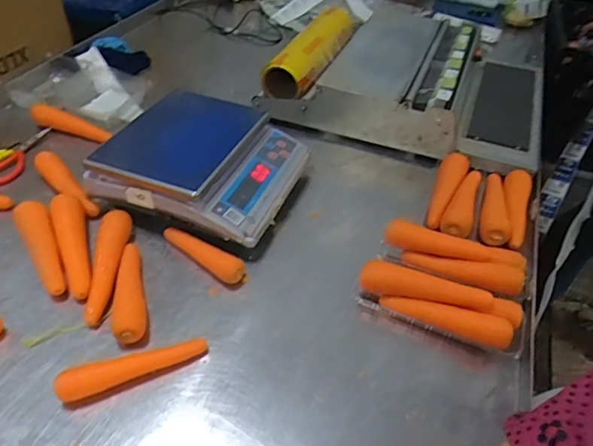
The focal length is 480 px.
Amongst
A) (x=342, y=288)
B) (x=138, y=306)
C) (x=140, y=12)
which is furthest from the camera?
(x=140, y=12)

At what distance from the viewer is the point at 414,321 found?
67.9cm

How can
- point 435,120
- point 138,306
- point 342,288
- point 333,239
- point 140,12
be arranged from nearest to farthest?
1. point 138,306
2. point 342,288
3. point 333,239
4. point 435,120
5. point 140,12

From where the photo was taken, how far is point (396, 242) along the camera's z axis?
757mm

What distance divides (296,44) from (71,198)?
580 millimetres

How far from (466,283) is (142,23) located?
1.42 metres

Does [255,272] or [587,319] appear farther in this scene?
[587,319]

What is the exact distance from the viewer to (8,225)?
79.3cm

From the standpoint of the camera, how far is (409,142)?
3.276ft

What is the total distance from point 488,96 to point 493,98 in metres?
0.02

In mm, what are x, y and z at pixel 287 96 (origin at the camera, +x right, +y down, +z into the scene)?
(-21, -280, 1073)

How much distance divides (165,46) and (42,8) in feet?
1.90

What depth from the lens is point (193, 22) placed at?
154.3 centimetres

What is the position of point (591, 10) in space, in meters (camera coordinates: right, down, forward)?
(0.957, -0.691, 1.569)

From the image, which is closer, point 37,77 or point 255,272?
point 255,272

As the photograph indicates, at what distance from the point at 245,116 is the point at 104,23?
760 millimetres

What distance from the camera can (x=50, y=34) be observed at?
1.14 meters

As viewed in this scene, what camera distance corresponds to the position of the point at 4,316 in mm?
673

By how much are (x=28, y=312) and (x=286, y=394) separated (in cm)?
38.4

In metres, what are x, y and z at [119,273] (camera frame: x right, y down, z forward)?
(-0.255, 0.072, 0.695)

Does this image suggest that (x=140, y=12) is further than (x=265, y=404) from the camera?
Yes

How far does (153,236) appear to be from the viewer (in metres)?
0.81

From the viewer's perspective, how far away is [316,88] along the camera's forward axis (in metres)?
1.00
